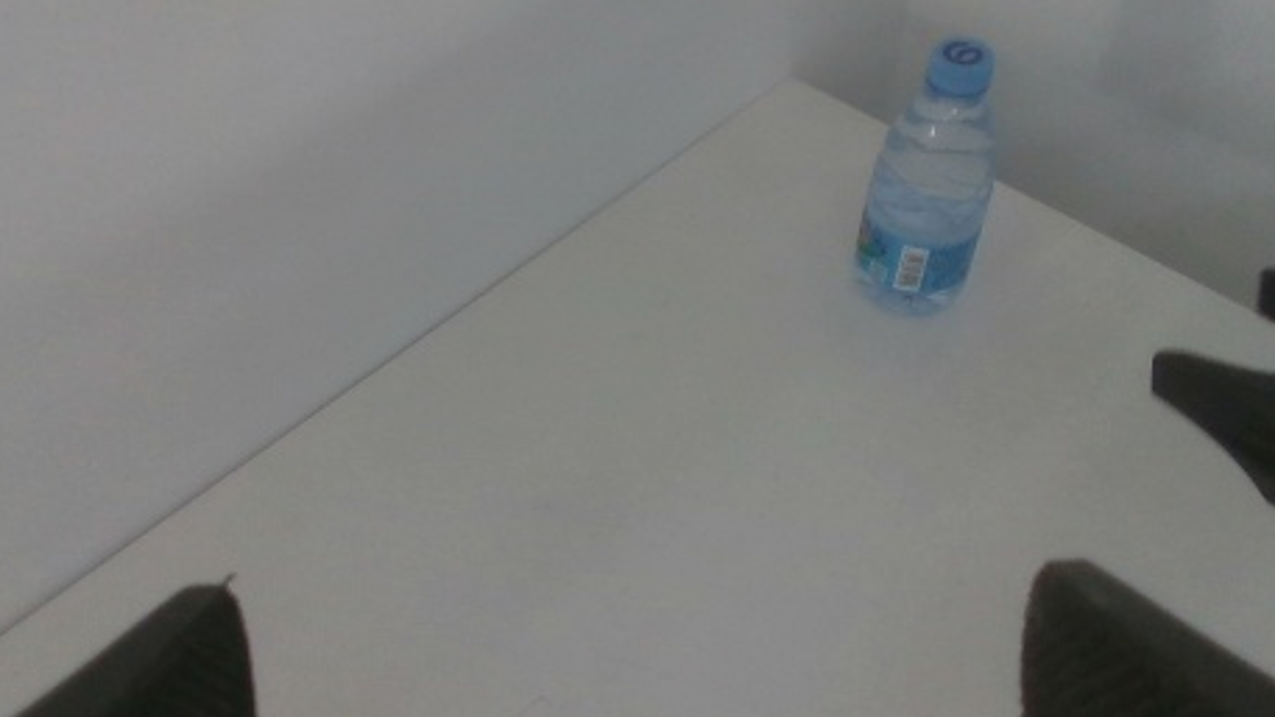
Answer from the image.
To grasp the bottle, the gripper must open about 62 millimeters.
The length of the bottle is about 155 millimeters.
